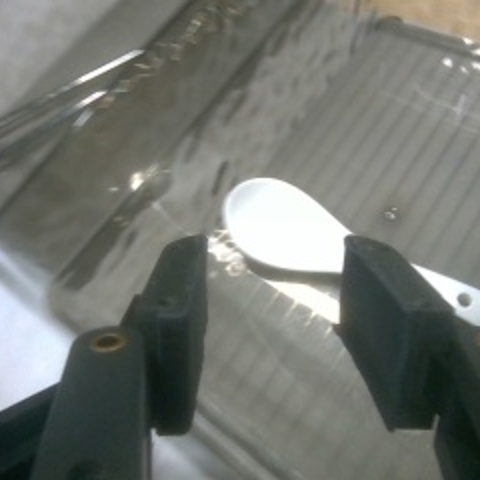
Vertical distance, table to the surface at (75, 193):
5.1 centimeters
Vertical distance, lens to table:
21.1 centimeters
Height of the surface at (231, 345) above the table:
0.0 centimeters
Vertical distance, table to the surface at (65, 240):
3.5 centimeters
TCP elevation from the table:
10.6 centimeters
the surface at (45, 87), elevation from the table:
0.0 centimeters
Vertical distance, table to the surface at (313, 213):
1.7 centimeters
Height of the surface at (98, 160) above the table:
5.4 centimeters
